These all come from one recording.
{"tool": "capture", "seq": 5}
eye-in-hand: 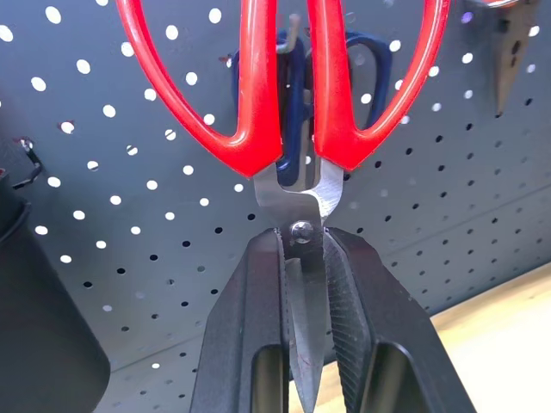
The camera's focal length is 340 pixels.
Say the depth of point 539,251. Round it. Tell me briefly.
Point 539,251 appears at a camera distance of 0.32m.
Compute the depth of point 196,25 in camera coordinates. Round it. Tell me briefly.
From the viewpoint of this photo, point 196,25 is 0.16m away.
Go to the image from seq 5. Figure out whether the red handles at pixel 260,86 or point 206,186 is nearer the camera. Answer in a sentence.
Looking at point 206,186 and the red handles at pixel 260,86, what sits nearer the lens is the red handles at pixel 260,86.
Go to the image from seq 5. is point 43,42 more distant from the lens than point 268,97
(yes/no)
yes
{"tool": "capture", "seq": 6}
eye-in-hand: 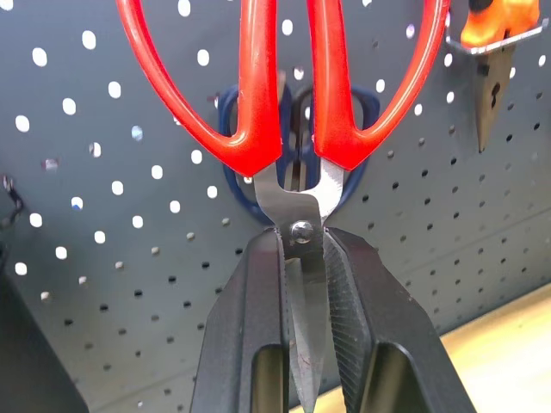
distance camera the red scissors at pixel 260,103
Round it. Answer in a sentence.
The camera sees the red scissors at pixel 260,103 at a depth of 0.09m.
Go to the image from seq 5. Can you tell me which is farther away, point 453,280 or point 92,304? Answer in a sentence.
From the camera's viewpoint, the farther of point 453,280 and point 92,304 is point 453,280.
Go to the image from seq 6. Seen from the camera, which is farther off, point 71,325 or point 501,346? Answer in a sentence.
Of the pair point 71,325 and point 501,346, the one farther out is point 501,346.
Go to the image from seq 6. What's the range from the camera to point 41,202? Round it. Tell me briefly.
The camera sees point 41,202 at a depth of 0.18m.
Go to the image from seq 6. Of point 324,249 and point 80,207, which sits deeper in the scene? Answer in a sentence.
Of point 324,249 and point 80,207, the camera is farther from point 80,207.
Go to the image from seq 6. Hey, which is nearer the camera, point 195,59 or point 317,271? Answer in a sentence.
Between point 195,59 and point 317,271, the one that comes first in depth is point 317,271.
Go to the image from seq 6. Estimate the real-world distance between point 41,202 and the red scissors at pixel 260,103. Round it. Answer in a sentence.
The distance separating point 41,202 and the red scissors at pixel 260,103 is roughly 0.16m.
